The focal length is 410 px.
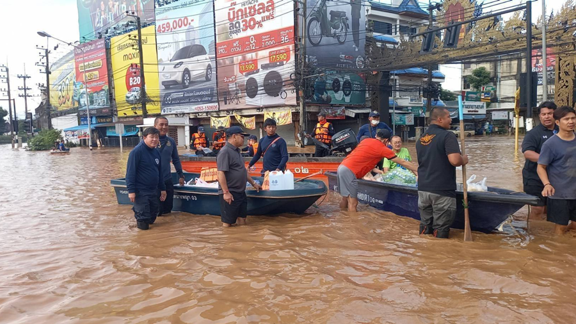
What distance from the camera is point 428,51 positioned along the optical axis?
66.2ft

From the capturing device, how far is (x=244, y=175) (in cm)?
618

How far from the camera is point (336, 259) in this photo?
15.7 ft

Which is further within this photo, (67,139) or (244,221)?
(67,139)

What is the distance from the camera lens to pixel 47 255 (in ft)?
17.6

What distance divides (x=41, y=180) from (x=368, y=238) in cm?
1305

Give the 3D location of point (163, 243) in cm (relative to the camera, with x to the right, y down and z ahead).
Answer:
(-172, 113, 566)

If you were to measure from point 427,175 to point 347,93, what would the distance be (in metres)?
24.8

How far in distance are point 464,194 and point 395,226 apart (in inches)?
53.8

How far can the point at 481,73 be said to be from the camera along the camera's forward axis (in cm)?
4444

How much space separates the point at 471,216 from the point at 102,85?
1720 inches

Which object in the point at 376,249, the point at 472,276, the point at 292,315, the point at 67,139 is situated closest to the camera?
the point at 292,315

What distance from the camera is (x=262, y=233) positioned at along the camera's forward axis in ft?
19.4

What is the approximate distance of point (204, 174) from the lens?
26.9ft

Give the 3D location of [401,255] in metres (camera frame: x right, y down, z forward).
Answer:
(1.32, 1.09, 4.77)

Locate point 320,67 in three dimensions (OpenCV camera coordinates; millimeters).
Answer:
(2091, -6106, 26516)

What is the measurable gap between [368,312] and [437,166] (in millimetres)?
2301

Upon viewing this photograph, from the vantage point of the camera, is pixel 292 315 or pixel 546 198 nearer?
pixel 292 315

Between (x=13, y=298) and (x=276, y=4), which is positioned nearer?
(x=13, y=298)

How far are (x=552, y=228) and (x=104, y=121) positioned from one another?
44.7 metres

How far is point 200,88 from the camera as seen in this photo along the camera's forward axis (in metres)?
32.9

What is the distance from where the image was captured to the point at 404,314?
3307 mm

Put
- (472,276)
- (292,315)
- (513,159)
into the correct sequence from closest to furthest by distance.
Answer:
(292,315), (472,276), (513,159)
